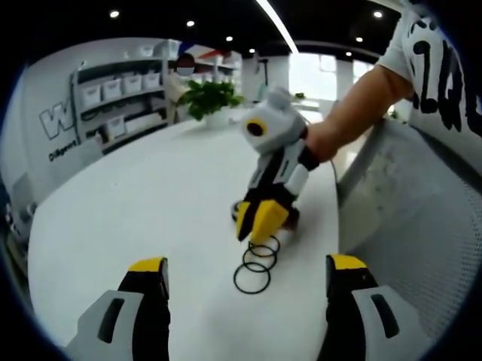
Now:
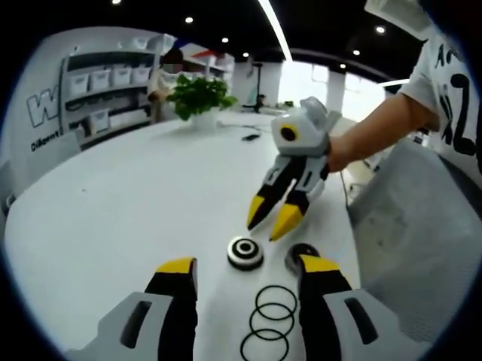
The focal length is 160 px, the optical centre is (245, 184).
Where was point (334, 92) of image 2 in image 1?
[343, 81]
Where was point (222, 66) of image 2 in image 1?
[230, 64]
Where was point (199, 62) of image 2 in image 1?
[207, 63]
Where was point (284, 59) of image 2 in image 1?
[290, 51]
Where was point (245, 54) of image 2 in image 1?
[252, 50]
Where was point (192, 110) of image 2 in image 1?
[204, 111]
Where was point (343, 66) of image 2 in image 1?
[349, 54]
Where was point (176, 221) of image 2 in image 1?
[196, 196]
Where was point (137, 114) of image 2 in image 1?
[152, 118]
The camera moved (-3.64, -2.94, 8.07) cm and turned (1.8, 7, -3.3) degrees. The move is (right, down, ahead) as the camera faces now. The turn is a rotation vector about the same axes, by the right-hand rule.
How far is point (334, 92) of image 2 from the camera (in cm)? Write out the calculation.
In image 1: (343, 81)
Lens distortion: too large to triangulate
Estimated depth ≈ 362.4 cm
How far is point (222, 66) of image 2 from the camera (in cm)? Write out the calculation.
In image 1: (230, 64)
Lens distortion: too large to triangulate
Estimated depth ≈ 311.6 cm
